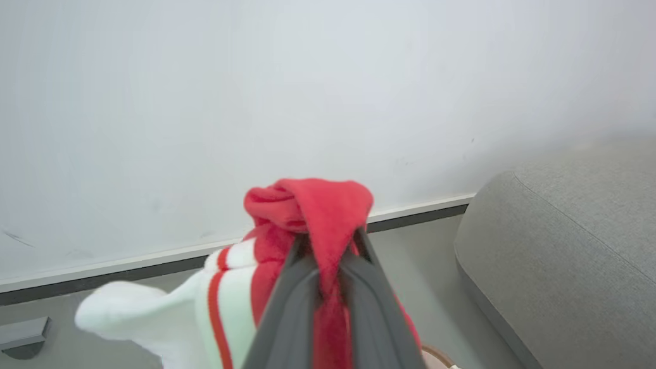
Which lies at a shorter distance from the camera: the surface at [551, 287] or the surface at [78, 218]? the surface at [551, 287]
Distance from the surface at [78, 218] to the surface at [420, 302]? roughly 0.747 m
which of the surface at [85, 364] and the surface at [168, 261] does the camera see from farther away the surface at [168, 261]
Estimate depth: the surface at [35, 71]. roughly 0.453 m
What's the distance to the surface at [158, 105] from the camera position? roughly 0.535 m
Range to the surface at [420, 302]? roughly 0.703 m
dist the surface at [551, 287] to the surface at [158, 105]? roughly 0.704 m
